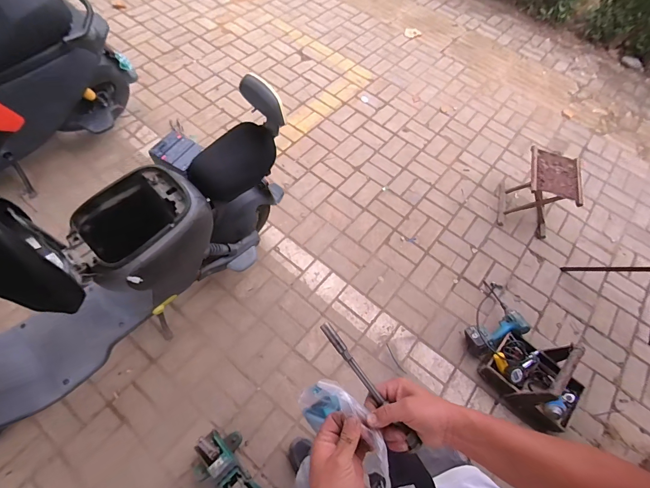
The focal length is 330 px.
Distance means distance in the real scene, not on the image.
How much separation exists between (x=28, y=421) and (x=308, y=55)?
2412 mm

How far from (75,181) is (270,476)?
5.336 feet

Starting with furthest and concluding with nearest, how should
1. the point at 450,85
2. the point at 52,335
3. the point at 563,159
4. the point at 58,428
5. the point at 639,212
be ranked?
the point at 450,85, the point at 639,212, the point at 563,159, the point at 58,428, the point at 52,335

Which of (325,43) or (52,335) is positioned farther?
(325,43)

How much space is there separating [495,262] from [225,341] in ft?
4.35

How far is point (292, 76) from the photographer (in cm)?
215.7

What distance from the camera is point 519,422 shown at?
125.0 cm

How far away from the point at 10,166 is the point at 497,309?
232.2 centimetres

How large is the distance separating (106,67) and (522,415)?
7.823 feet

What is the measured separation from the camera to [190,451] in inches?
45.44

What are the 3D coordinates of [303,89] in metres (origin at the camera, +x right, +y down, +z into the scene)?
(-0.138, -0.986, 2.117)

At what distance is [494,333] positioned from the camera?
1308 mm

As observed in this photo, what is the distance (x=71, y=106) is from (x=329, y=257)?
134.6 centimetres

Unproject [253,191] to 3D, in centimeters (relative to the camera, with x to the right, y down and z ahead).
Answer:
(-27.5, -19.8, 126.3)

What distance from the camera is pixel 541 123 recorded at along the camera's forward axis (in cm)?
200.6

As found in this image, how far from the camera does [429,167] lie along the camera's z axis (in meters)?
1.88

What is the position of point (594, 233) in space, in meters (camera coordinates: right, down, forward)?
(1.418, -0.052, 1.697)

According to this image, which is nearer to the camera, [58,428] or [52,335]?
[52,335]

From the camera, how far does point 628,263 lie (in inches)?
61.49

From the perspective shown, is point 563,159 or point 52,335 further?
point 563,159

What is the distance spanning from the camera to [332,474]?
0.36 meters

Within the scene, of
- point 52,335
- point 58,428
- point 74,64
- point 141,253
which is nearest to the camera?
point 141,253

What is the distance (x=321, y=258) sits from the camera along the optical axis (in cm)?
156.6
